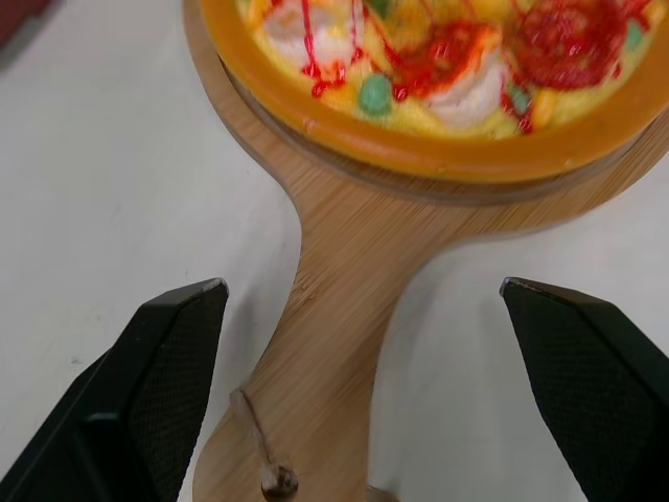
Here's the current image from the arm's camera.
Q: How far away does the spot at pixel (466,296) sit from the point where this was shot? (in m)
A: 0.134 meters
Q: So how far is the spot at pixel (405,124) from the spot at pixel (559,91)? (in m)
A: 0.048 meters
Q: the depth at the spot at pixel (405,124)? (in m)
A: 0.120 meters
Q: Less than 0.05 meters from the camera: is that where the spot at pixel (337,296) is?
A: no
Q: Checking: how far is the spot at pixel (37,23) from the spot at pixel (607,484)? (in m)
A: 0.241 meters
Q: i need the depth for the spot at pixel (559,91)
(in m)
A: 0.121 meters
